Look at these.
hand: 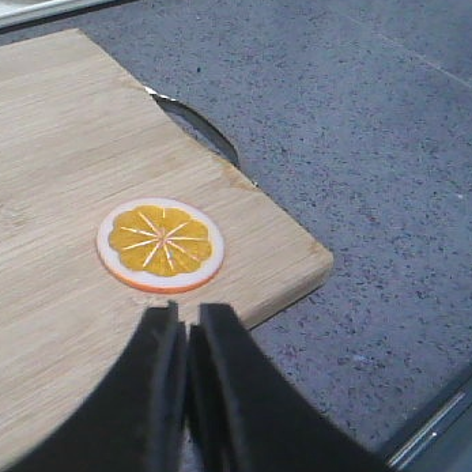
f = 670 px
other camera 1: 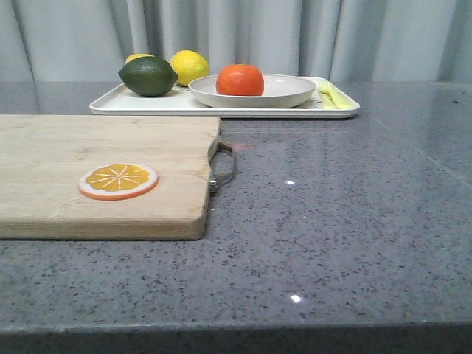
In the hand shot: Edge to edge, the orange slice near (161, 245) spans 0.057 meters.
